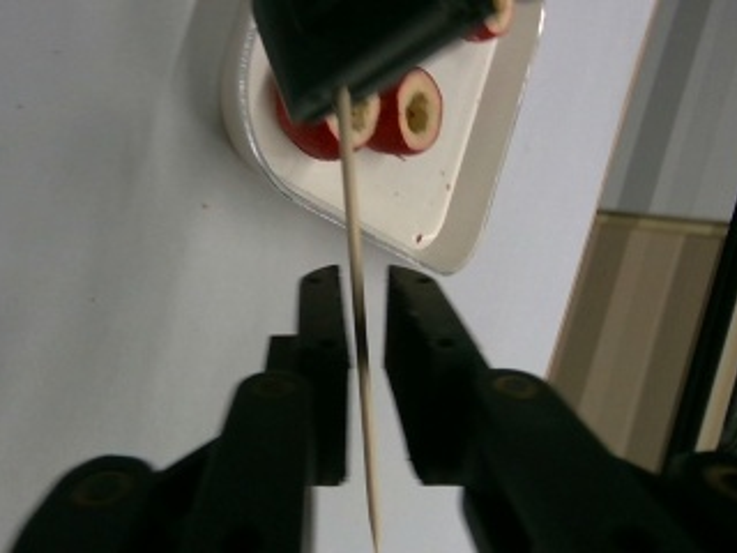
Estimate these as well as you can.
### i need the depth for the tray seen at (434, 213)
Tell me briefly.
About 23.0 cm.

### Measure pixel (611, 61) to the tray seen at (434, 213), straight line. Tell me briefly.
27.8 cm or so.

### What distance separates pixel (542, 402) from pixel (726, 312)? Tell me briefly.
Best guess: 138.4 cm.

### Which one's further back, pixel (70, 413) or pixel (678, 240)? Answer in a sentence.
That would be pixel (678, 240).

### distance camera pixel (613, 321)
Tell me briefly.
Roughly 147.6 cm.

